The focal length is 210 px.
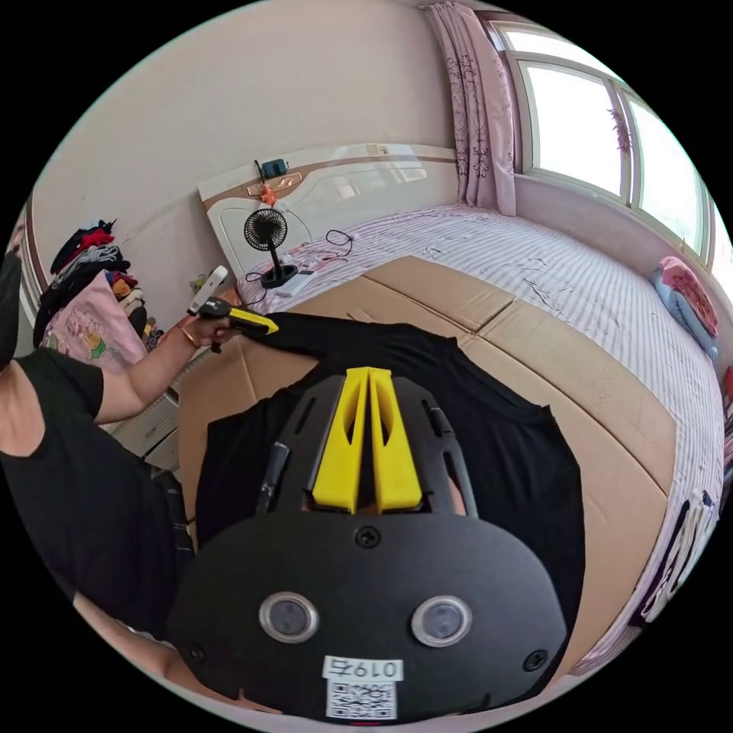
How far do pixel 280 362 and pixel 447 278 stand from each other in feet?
2.050

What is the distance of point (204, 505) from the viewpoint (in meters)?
0.297

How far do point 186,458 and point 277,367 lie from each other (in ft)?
1.109

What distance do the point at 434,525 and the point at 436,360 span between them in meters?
0.435

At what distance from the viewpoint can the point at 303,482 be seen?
2.43 inches

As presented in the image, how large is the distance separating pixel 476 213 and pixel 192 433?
2.243 m

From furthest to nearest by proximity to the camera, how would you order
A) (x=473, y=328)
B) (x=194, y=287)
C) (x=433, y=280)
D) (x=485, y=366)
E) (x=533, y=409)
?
(x=194, y=287) → (x=433, y=280) → (x=473, y=328) → (x=485, y=366) → (x=533, y=409)

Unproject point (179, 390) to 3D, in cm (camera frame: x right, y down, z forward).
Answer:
(-64.2, 6.1, 55.6)

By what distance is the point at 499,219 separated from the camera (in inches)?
50.64

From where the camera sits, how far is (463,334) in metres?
0.513

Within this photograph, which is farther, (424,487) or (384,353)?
(384,353)

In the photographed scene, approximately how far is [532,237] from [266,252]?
1.719 meters

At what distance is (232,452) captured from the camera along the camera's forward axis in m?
0.363

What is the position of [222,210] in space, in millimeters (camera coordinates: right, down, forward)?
(-796, -878, 797)

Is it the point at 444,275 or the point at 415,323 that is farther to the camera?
the point at 444,275

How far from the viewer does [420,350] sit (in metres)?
0.484

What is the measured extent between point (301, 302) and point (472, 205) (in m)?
1.987

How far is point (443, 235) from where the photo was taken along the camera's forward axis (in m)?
1.085

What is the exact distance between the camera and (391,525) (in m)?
0.047

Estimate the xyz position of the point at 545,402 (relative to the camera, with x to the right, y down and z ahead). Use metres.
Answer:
(0.366, 0.061, 0.354)

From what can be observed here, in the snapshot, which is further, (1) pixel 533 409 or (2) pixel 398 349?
(2) pixel 398 349

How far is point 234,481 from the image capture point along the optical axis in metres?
0.323

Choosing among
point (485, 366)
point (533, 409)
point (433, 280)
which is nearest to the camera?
point (533, 409)
